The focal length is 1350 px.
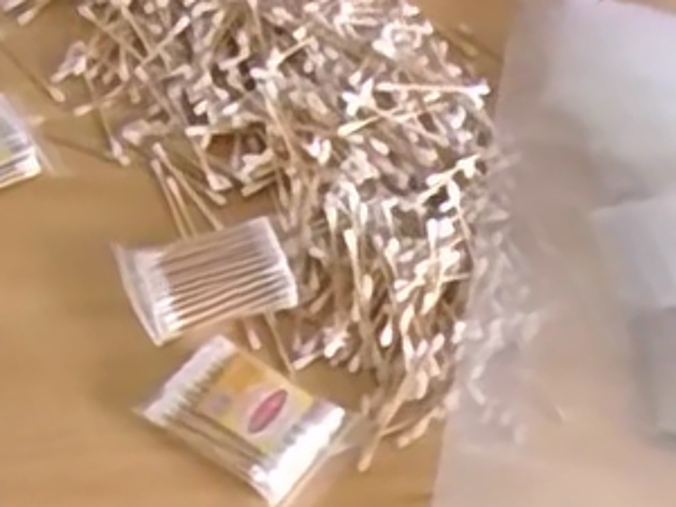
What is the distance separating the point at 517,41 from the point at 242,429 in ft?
1.03

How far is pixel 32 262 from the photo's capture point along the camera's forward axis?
0.68 metres

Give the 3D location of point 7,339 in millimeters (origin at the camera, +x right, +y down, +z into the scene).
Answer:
(-161, 42, 651)

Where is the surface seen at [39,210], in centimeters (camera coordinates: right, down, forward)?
(-15.7, -2.2, 69.8)

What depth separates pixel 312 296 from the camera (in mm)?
681

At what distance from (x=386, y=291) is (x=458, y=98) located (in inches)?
5.61

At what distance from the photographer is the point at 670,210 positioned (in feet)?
2.34

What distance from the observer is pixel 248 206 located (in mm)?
720

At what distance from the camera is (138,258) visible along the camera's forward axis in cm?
67.6

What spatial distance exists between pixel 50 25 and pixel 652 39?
1.159ft

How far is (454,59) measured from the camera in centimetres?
79.0

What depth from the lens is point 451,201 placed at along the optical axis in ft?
2.32

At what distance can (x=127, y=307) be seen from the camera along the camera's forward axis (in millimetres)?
668

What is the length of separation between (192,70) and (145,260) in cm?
12.9

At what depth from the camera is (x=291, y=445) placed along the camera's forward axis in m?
0.62

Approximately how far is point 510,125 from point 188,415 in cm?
25.3

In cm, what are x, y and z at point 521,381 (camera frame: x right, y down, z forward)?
(8.9, 6.3, 66.8)
